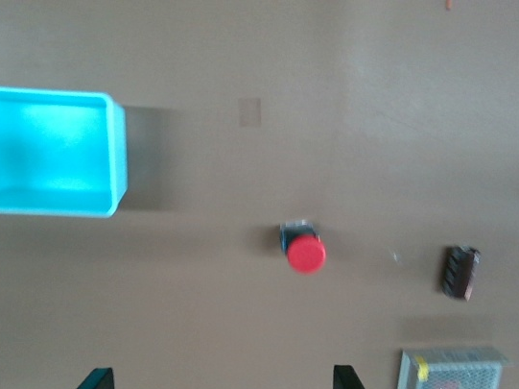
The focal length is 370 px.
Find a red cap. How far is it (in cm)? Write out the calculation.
Location: (307, 250)
Endpoints: (287, 254), (325, 254)
Apparent span = 325 - 287 = 38 px
Real span ≈ 3.8 cm
Depth = focal length * real span / apparent span = 370 * 3.8 / 38 = 37.0 cm
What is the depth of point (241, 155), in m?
0.409
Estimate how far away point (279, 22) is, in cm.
37.4
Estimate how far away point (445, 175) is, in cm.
43.1
